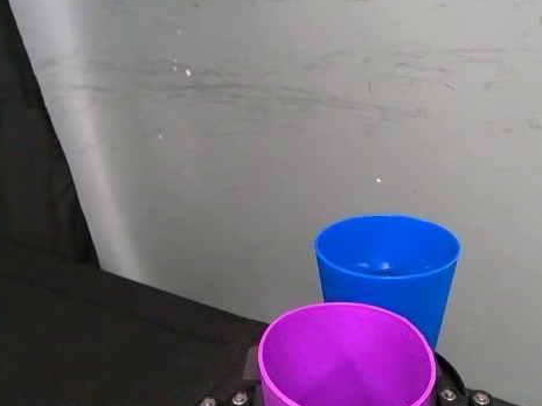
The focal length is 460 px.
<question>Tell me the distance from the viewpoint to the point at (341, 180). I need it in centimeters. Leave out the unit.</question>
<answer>67.4</answer>
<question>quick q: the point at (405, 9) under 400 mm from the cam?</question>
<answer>No</answer>
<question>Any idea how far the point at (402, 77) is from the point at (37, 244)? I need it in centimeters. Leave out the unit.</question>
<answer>70.2</answer>
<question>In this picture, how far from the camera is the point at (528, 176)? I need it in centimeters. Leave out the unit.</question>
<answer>53.4</answer>
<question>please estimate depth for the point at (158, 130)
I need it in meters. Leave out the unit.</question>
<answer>0.833</answer>
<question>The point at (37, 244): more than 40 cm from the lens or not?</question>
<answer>Yes</answer>
